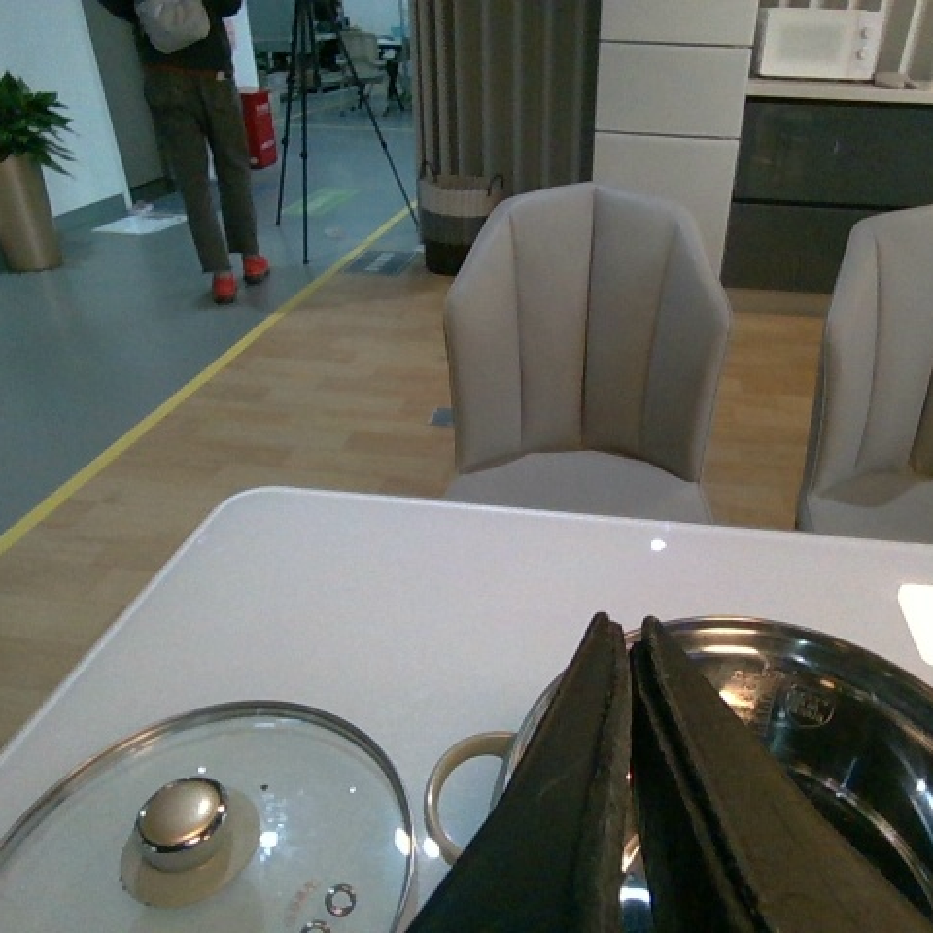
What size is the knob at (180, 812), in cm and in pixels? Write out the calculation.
Physical size ~ 4.5 cm
Endpoints: (180, 780), (180, 871)
Size in the image = 871 - 780 = 91 px
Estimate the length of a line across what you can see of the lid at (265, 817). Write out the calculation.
Physical size ~ 22.9 cm
Endpoints: (22, 817), (411, 817)
Size in the image = 411 - 22 = 389 px
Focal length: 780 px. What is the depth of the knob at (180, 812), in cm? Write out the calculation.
Depth = focal length * physical size / size in the image = 780 * 4.5 / 91 = 38.6 cm
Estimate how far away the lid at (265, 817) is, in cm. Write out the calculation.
Depth = focal length * physical size / size in the image = 780 * 22.9 / 389 = 45.9 cm
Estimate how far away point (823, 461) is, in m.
1.335
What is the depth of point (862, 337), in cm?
123.6
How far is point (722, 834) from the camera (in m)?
0.064
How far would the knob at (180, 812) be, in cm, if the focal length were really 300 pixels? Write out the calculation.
Depth = focal length * physical size / size in the image = 300 * 4.5 / 91 = 14.8 cm
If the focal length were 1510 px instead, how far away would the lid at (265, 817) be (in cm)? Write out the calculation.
Depth = focal length * physical size / size in the image = 1510 * 22.9 / 389 = 88.9 cm
